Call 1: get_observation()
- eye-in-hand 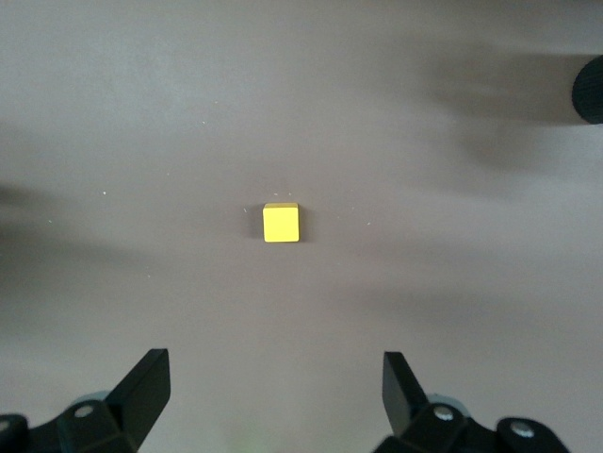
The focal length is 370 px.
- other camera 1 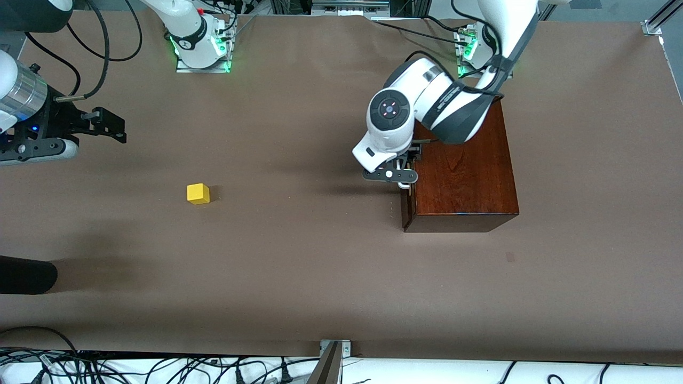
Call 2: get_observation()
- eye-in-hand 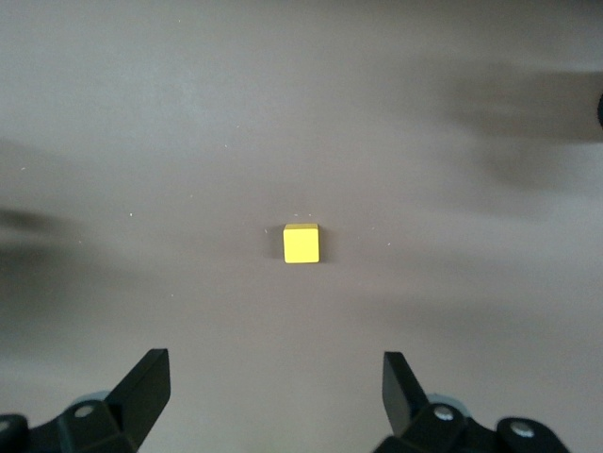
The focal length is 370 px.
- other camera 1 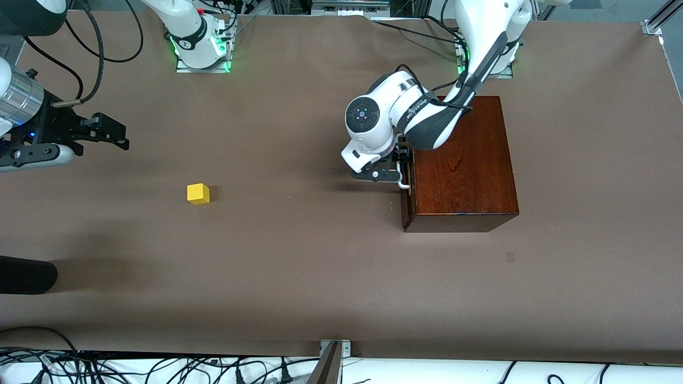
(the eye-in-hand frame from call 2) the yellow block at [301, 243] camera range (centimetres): 52
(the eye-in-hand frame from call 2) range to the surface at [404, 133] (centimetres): 53
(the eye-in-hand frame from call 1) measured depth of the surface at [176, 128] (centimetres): 54
